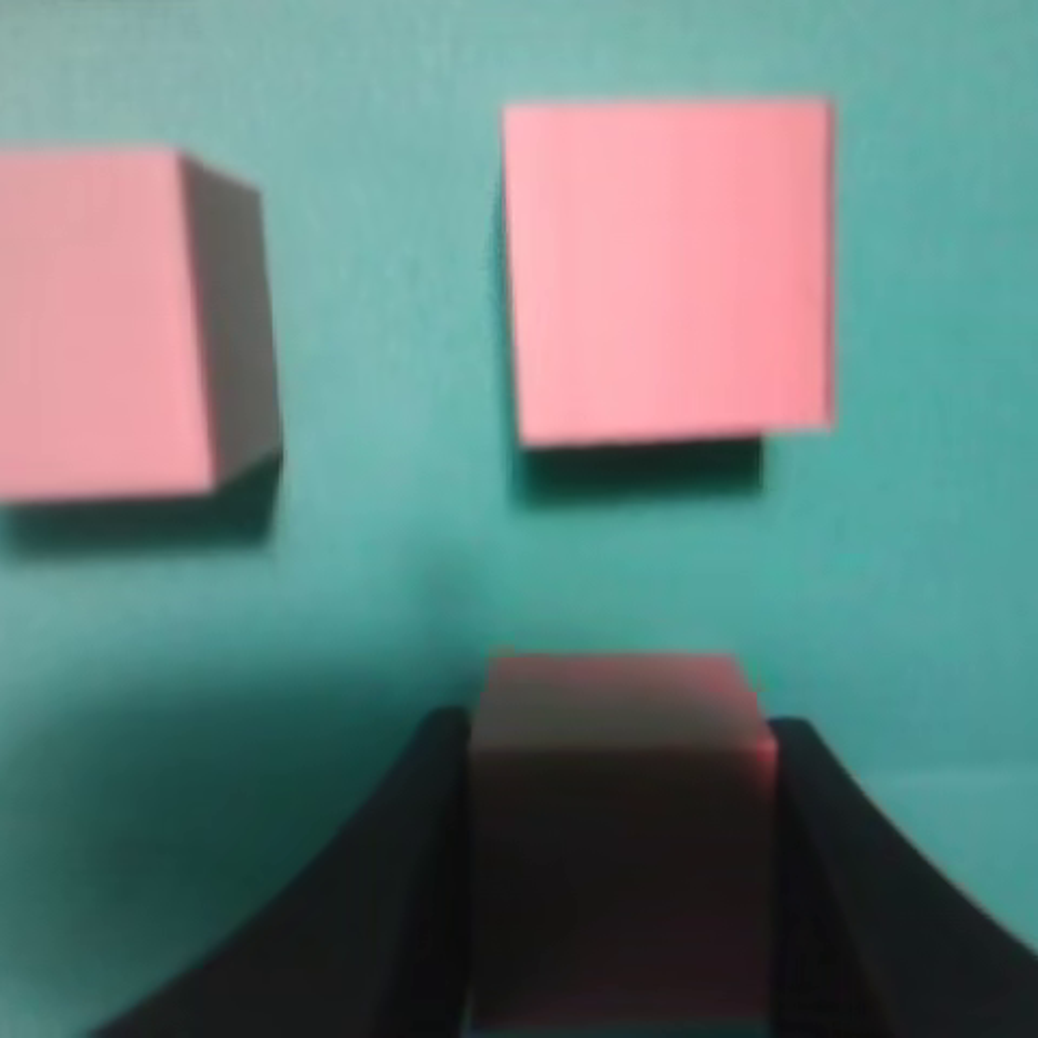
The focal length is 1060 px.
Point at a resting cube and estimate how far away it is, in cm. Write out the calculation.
Pixel: (102, 366)
Edge pixels: (103, 150), (103, 496)
Apparent span = 496 - 150 = 346 px
True span ≈ 2.9 cm
Depth = focal length × true span / apparent span = 1060 × 2.9 / 346 = 8.9 cm
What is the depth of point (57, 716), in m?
0.126
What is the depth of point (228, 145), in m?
0.117
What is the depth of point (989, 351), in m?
0.130
